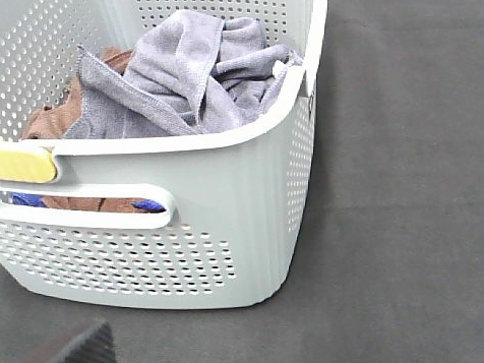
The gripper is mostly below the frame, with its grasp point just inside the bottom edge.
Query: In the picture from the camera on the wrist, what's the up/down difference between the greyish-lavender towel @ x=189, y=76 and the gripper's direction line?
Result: up: 0.030 m
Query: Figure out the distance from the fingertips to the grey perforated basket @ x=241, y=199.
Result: approx. 0.184 m
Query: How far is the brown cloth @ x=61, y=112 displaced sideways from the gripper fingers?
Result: left: 0.223 m
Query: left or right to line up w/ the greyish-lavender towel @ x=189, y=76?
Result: left
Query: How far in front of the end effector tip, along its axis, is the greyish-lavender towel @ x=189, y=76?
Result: approx. 0.376 m
